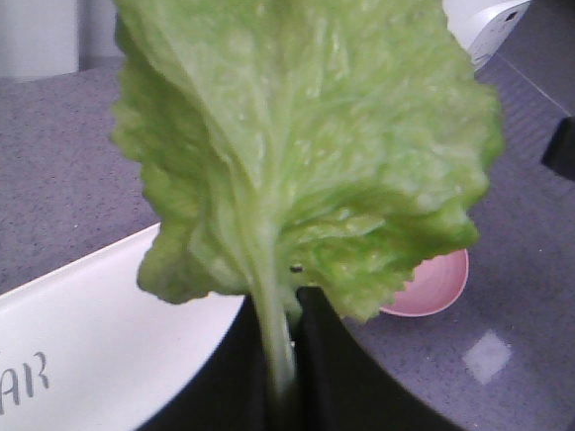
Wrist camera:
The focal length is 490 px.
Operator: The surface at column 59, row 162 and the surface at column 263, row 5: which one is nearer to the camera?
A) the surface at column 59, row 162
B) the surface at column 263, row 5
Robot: B
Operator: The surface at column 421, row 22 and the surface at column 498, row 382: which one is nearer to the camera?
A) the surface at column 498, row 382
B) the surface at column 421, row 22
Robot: B
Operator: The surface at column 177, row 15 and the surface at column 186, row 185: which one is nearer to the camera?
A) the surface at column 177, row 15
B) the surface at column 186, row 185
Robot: A
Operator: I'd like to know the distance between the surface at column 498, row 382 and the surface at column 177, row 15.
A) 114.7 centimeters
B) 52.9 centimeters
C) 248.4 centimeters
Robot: B
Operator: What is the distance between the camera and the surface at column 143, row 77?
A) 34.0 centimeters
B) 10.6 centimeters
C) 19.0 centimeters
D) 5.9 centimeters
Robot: B
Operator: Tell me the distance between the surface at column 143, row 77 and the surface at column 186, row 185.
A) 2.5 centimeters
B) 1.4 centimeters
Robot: A
